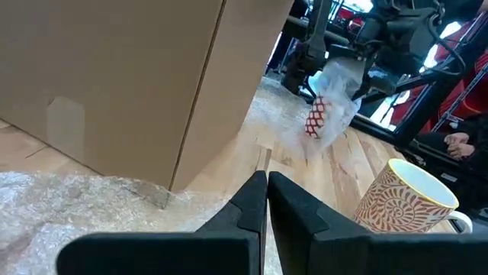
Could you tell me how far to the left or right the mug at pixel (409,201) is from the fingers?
Maybe 6.8 in right.
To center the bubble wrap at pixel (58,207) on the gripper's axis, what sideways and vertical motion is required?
I'd say 6.9 in left and 2.9 in down.
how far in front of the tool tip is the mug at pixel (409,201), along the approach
Close to 5.5 in.
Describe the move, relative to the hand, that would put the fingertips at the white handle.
I'd say 9.4 in right, 5.1 in down and 5.8 in forward.
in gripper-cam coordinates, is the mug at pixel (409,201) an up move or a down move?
I'd say down.
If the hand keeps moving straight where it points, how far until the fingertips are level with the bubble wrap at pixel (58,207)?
About 3.4 in.
